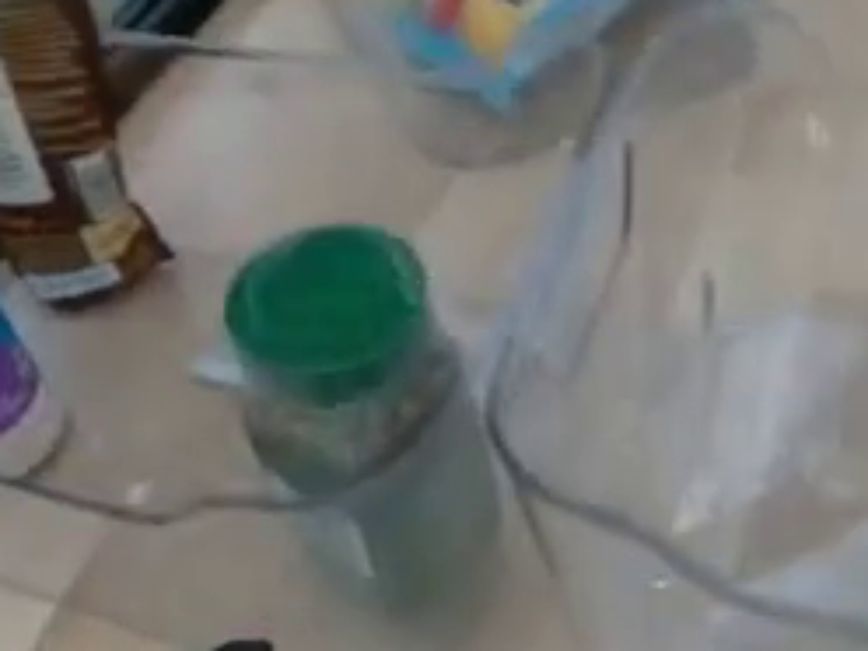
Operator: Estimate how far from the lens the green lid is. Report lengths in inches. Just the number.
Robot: 9.5
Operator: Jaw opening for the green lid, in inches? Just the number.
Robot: 1.7
